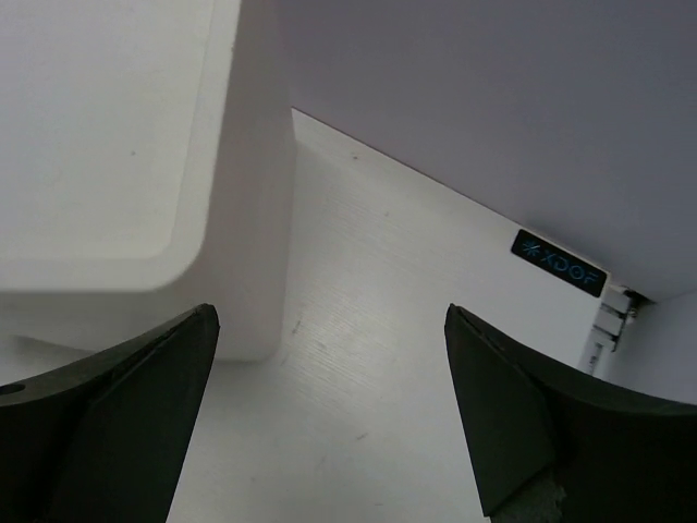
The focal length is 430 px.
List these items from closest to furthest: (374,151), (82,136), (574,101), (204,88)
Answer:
1. (204,88)
2. (82,136)
3. (574,101)
4. (374,151)

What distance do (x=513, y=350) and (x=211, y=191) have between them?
14.7cm

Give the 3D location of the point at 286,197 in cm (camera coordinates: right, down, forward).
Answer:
(-6.3, -7.2, 43.7)

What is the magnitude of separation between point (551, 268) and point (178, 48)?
0.421 metres

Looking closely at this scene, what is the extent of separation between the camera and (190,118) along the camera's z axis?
0.234 metres

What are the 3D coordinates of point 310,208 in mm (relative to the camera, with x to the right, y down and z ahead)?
(-43, -67, 486)

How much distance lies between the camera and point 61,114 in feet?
0.775

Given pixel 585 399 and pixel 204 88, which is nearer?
pixel 585 399

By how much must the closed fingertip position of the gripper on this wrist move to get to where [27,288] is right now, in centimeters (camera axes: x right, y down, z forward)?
(-13.3, -0.8, 3.3)

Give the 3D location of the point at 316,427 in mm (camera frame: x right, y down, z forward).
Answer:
(-32, 156, 415)

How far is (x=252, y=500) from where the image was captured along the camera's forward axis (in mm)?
393

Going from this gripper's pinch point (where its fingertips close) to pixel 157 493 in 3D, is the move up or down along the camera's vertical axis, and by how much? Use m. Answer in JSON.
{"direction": "down", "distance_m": 0.040}

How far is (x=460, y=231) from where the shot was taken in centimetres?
48.5

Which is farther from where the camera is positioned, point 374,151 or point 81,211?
point 374,151

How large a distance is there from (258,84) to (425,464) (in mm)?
362

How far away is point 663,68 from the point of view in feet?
0.892

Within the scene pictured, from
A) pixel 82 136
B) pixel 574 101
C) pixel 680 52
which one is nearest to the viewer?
pixel 82 136

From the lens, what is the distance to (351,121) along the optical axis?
0.492 m

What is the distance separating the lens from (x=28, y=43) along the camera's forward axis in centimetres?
25.0

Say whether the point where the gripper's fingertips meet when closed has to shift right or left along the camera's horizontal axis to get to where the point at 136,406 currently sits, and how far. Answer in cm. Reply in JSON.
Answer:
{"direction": "left", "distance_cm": 4.1}

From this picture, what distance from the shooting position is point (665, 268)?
427 mm

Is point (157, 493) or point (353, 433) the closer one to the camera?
point (157, 493)

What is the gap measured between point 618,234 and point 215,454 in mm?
450

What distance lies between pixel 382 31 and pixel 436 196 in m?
0.195

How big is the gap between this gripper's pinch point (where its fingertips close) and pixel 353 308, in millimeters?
305

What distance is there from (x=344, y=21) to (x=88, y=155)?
25.4 centimetres

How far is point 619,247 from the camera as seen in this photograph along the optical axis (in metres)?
0.438
